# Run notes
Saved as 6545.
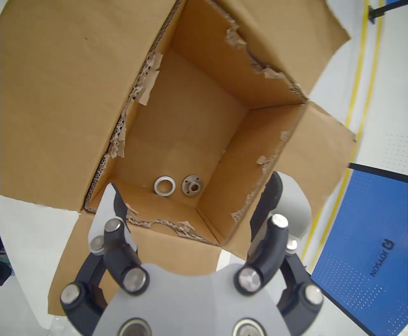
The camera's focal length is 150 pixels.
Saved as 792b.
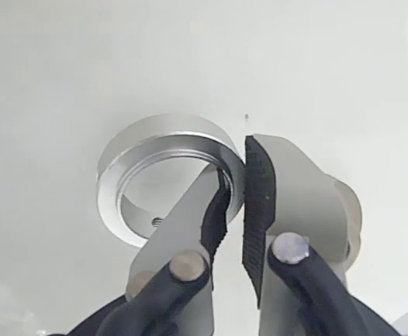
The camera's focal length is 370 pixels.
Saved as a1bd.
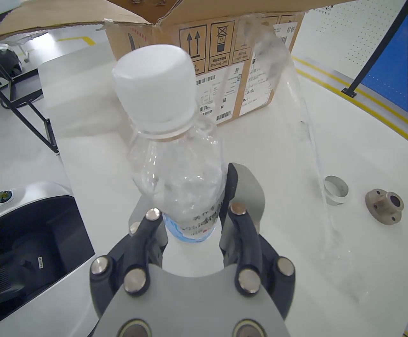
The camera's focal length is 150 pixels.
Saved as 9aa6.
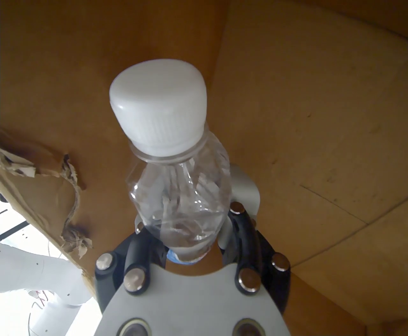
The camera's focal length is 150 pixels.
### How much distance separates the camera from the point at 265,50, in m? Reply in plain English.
The distance between the lens and the point at 265,50 is 0.102m.

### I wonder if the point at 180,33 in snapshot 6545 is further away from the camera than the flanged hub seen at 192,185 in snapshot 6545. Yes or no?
no

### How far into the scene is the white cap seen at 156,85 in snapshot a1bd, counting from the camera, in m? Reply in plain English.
Along the camera's viewing axis, the white cap seen at 156,85 in snapshot a1bd is 0.054m out.

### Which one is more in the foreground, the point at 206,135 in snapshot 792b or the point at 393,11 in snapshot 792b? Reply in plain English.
For the point at 206,135 in snapshot 792b versus the point at 393,11 in snapshot 792b, closer to the camera is the point at 206,135 in snapshot 792b.

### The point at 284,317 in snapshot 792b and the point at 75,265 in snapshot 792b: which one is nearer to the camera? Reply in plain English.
For the point at 284,317 in snapshot 792b versus the point at 75,265 in snapshot 792b, closer to the camera is the point at 284,317 in snapshot 792b.

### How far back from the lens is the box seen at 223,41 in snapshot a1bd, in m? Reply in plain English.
The camera is separated from the box seen at 223,41 in snapshot a1bd by 0.162m.

